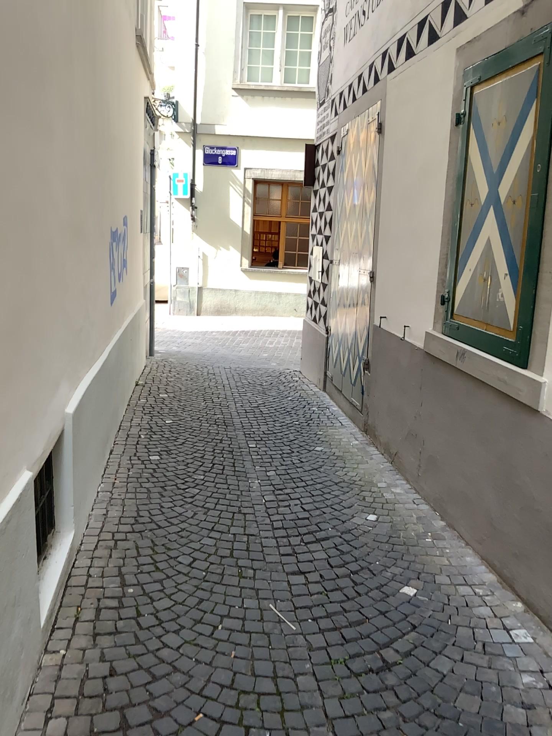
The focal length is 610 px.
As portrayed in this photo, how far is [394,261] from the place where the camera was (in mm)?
4461

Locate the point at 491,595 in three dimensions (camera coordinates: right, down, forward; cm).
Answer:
(102, 111, 287)

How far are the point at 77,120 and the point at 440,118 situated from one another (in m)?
2.13

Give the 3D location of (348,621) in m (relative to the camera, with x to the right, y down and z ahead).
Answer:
(0.32, 1.14, 2.66)

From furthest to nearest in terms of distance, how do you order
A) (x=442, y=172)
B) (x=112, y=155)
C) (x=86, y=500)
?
(x=112, y=155), (x=442, y=172), (x=86, y=500)

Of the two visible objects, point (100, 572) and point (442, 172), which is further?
point (442, 172)

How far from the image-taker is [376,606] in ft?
9.10

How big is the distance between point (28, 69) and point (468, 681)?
2718 millimetres

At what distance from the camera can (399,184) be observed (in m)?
4.38

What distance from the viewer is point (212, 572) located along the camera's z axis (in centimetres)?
299

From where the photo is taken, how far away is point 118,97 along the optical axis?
183 inches

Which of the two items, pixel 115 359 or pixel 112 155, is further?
pixel 115 359

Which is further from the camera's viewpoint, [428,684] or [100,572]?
[100,572]

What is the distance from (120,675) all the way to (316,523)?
1.61 meters

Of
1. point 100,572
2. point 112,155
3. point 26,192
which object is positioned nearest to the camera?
point 26,192

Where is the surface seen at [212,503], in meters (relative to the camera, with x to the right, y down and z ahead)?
(-0.38, 0.89, 3.79)

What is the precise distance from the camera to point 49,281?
7.95ft

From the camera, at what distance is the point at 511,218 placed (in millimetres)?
2959

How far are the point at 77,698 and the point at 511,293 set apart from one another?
8.26 feet

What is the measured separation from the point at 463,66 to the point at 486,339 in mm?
1547

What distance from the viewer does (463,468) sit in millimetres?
3426

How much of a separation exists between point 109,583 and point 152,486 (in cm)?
118

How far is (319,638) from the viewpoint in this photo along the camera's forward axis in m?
2.54
